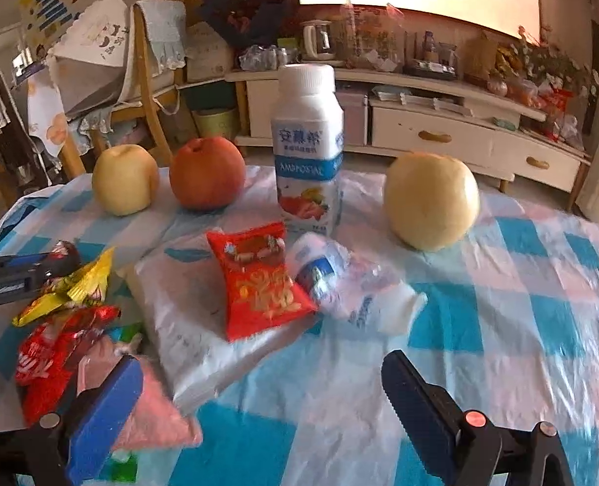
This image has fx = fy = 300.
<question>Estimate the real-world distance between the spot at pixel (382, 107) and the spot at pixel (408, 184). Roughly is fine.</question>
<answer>about 108 centimetres</answer>
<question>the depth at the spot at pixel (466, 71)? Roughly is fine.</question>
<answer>about 110 centimetres</answer>
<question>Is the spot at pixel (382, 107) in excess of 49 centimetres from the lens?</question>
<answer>yes</answer>
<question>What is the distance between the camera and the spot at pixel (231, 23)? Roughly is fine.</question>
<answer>about 104 centimetres</answer>
